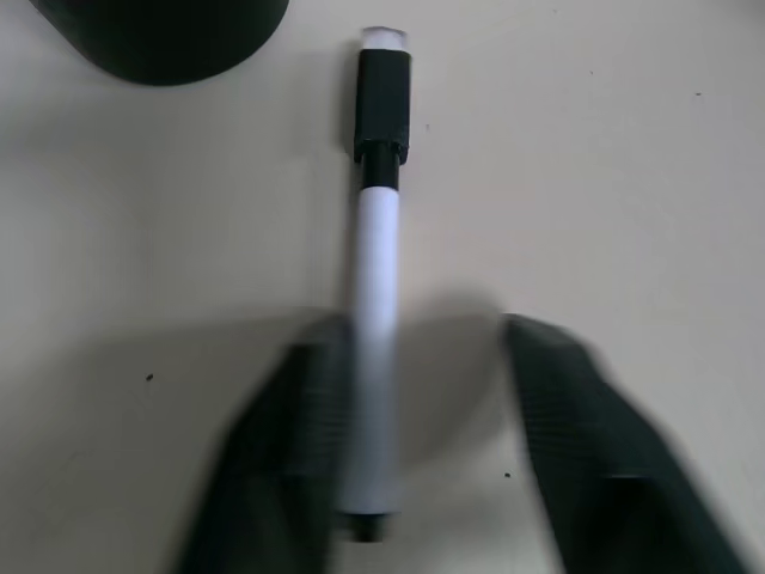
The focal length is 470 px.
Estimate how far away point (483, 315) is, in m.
0.11
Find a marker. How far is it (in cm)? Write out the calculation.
Pixel: (380, 138)
Endpoints: (366, 541), (386, 28)
Size in the image = √((386 − 366)² + (541 − 28)²) = 513 px
Actual size ≈ 12.4 cm
Depth = focal length × actual size ÷ size in the image = 470 × 12.4 ÷ 513 = 11.4 cm
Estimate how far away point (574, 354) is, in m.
0.08
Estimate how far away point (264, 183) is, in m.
0.12
